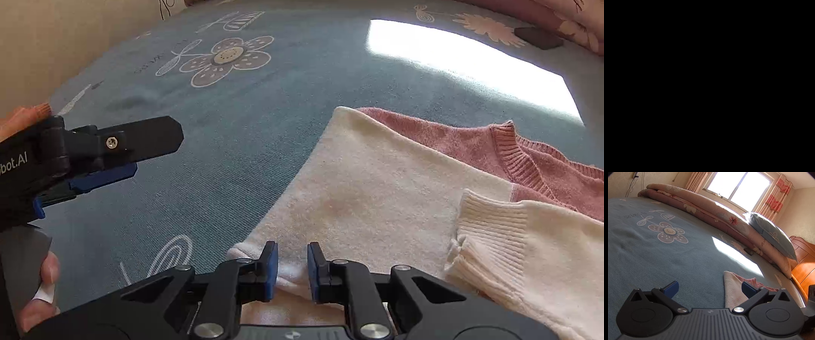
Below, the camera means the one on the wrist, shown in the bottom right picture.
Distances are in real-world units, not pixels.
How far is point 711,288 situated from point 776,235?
831 millimetres

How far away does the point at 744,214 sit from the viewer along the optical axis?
0.96 m

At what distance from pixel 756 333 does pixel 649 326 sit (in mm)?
65

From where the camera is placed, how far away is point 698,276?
0.24 metres

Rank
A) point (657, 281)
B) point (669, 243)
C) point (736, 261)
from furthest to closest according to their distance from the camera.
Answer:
1. point (736, 261)
2. point (669, 243)
3. point (657, 281)

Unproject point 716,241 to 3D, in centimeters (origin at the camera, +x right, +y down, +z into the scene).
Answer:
(3.2, -9.9, 52.3)

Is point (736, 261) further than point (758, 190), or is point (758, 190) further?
point (758, 190)

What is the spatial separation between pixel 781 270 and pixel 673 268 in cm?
106.4

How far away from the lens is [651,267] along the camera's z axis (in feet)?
0.62

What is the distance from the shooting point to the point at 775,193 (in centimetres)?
155.2

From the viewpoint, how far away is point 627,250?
17.6 cm

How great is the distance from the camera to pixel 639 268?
0.539ft

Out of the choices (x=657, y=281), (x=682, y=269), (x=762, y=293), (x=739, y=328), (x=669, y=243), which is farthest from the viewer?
(x=669, y=243)

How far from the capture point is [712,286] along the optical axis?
0.24m

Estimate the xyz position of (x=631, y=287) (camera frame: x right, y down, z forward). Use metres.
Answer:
(-0.142, 0.052, 0.125)

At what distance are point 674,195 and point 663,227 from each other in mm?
617

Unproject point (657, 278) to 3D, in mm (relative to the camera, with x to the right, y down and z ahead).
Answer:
(-110, 41, 174)

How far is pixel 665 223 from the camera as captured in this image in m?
0.40

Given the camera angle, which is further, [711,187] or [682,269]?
[711,187]

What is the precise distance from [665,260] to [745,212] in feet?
7.89

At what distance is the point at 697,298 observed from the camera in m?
0.19

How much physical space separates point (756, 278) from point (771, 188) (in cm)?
260.0

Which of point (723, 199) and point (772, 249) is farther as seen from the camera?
point (723, 199)
